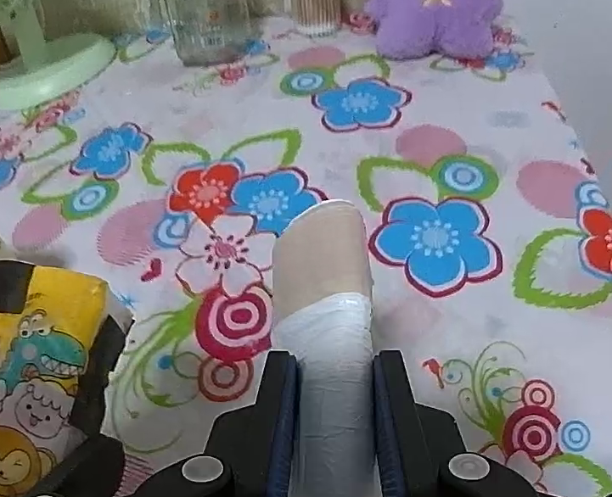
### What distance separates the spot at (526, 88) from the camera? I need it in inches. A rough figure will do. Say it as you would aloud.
seventeen inches

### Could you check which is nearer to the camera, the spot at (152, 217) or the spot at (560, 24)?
the spot at (152, 217)

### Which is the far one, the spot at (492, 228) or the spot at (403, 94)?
the spot at (403, 94)

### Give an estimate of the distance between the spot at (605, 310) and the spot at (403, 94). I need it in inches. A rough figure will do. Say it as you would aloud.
ten inches

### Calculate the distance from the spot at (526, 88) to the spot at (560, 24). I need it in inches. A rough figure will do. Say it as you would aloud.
nine inches

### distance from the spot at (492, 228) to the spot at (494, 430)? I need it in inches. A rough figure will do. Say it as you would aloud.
five inches

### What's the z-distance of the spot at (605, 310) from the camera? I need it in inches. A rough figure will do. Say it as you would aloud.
ten inches

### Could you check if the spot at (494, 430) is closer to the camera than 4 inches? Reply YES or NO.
NO

